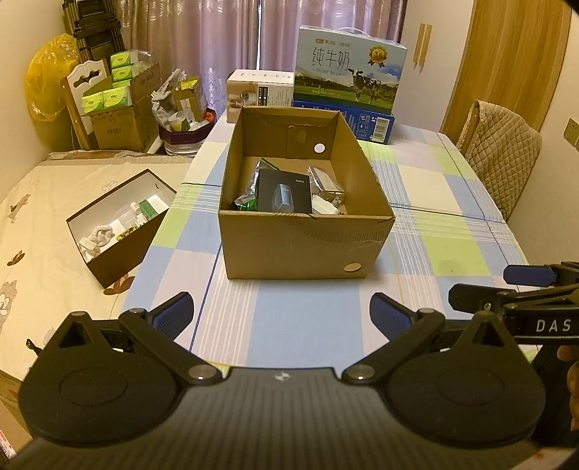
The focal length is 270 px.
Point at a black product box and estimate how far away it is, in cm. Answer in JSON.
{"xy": [282, 191], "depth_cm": 38.0}
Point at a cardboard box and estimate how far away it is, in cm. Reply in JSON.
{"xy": [264, 245], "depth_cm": 32.7}
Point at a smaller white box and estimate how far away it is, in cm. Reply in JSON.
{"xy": [248, 87], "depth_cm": 63.9}
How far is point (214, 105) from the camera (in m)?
1.658
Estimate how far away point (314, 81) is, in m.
0.609
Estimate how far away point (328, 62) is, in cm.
56.7
